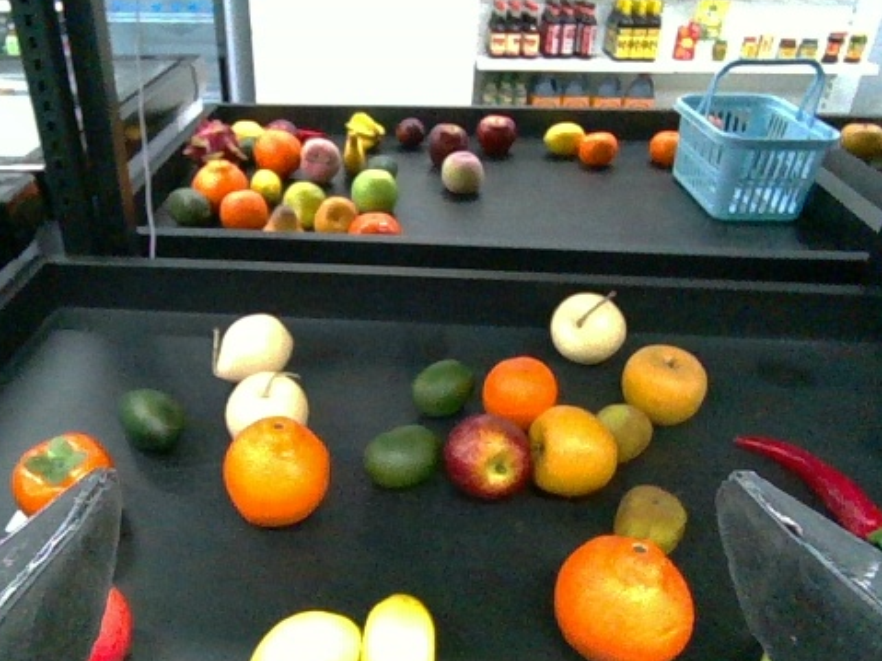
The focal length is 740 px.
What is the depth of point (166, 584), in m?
0.63
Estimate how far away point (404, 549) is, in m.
0.65
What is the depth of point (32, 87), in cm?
88.5
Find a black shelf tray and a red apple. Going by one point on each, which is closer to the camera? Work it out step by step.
Black shelf tray: at (825, 369), depth ≈ 87.5 cm
Red apple: at (487, 448), depth ≈ 68.1 cm
Comparison: 68.1 < 87.5
Answer: red apple
